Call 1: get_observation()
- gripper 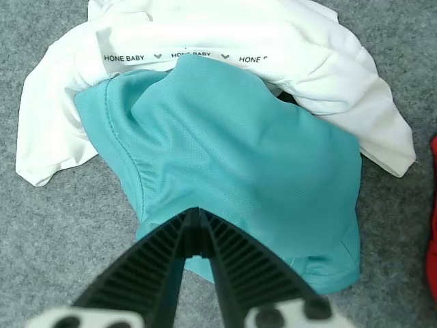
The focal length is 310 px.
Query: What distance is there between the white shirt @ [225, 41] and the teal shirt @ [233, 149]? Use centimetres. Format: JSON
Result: {"value_cm": 7.1}
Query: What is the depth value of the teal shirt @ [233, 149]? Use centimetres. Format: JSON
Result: {"value_cm": 17.6}
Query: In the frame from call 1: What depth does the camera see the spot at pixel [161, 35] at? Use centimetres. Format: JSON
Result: {"value_cm": 20.0}
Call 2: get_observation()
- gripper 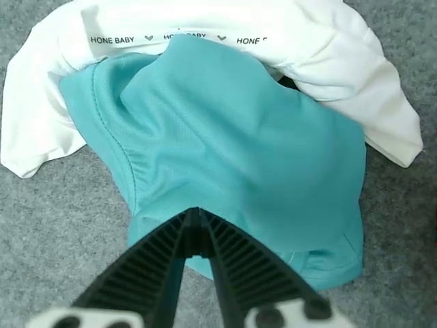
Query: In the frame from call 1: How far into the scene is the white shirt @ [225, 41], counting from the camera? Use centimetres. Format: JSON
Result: {"value_cm": 19.4}
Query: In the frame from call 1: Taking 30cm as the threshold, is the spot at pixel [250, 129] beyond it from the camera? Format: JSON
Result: {"value": false}
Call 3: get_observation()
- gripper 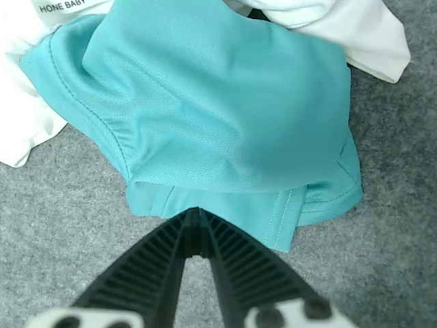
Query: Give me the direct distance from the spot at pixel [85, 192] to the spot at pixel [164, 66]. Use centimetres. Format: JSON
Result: {"value_cm": 13.6}
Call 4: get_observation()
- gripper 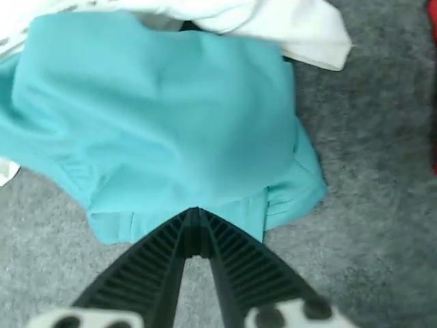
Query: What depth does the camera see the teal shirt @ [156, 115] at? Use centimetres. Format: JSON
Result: {"value_cm": 15.5}
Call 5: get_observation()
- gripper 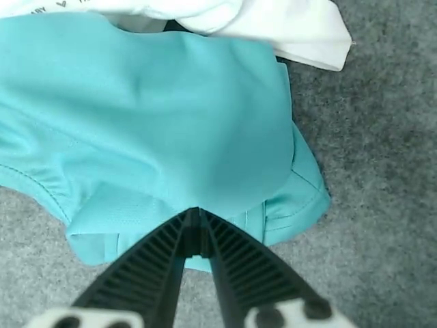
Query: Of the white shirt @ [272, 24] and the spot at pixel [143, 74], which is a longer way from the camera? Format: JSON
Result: {"value": "white shirt @ [272, 24]"}
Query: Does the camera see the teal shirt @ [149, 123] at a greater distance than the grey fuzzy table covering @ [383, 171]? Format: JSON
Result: {"value": false}
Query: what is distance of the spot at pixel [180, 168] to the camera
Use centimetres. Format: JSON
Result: {"value_cm": 14.0}
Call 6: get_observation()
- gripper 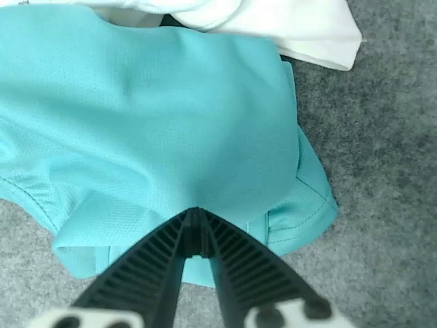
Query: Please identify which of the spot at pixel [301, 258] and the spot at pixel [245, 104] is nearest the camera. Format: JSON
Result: {"value": "spot at pixel [245, 104]"}
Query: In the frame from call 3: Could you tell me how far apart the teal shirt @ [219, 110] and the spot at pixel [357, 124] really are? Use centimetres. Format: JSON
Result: {"value_cm": 11.1}
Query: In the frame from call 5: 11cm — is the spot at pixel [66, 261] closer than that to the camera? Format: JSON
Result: {"value": false}
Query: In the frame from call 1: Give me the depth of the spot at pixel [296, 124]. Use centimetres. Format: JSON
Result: {"value_cm": 19.8}
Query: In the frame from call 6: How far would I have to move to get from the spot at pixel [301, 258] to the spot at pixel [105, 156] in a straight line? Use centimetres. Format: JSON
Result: {"value_cm": 12.8}
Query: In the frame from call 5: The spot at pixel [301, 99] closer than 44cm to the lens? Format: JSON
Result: {"value": true}
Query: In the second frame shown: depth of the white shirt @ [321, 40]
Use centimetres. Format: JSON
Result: {"value_cm": 17.3}
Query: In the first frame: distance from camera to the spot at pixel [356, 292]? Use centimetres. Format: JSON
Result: {"value_cm": 22.6}
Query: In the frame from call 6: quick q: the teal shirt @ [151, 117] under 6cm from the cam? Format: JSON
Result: {"value": false}
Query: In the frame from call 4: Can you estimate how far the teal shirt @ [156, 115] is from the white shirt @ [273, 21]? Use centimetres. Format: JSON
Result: {"value_cm": 9.1}
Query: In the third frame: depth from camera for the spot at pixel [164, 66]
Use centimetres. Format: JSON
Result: {"value_cm": 15.3}
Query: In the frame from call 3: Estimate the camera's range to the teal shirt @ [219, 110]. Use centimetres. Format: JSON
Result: {"value_cm": 15.6}
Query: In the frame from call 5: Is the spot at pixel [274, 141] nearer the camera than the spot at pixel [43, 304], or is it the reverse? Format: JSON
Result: {"value": "spot at pixel [274, 141]"}
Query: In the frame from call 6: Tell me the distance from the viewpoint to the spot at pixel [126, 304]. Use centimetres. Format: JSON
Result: {"value_cm": 7.9}
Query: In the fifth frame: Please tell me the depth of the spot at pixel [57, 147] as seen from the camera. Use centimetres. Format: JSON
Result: {"value_cm": 14.9}
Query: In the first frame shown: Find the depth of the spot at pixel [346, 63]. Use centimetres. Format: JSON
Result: {"value_cm": 19.0}
